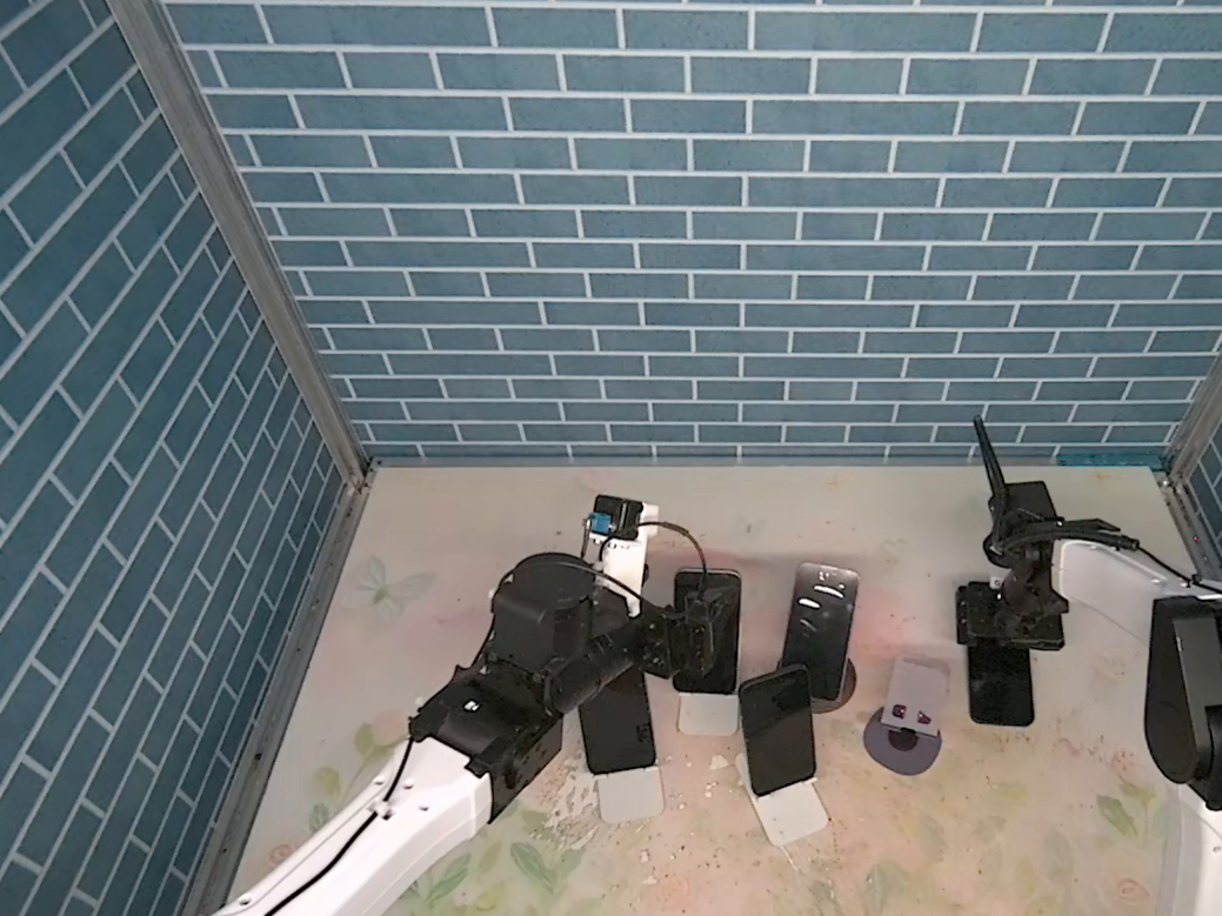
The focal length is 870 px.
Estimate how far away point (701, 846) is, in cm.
89.2
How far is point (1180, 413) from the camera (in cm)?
122.9
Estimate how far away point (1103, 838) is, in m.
0.899
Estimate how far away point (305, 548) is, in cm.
115.7
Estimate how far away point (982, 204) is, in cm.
97.8
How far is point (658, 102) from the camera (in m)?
0.893
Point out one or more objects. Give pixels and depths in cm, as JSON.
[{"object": "phone on front white stand", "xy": [781, 750], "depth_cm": 90.1}, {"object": "phone on dark round stand", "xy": [822, 622], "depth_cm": 95.3}, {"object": "white stand", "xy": [712, 714], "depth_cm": 98.0}]
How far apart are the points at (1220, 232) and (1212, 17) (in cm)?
25.3
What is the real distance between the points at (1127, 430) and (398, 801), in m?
1.111
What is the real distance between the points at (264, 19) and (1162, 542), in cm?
120.5
